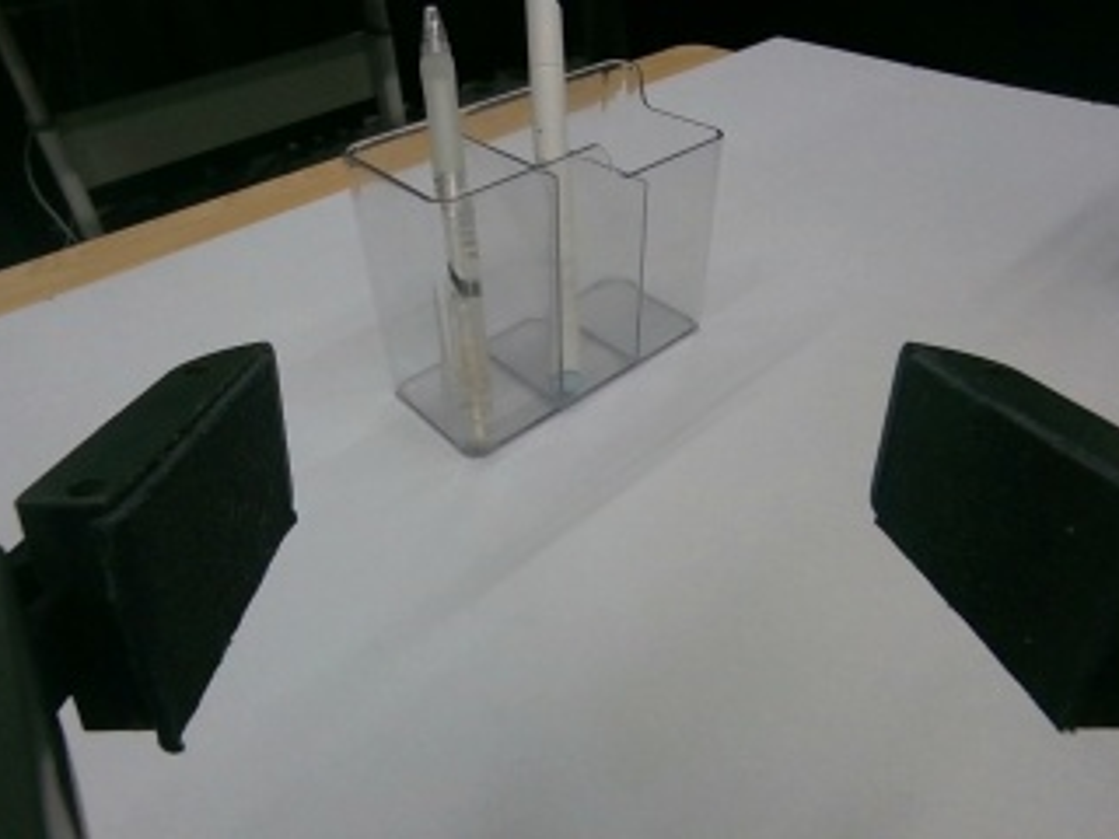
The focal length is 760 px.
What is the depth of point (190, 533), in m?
0.078
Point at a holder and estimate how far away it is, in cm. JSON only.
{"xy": [505, 354], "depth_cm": 26.2}
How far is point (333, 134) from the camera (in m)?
2.315
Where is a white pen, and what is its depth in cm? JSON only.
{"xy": [459, 291], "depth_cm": 23.7}
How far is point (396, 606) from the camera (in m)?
0.235
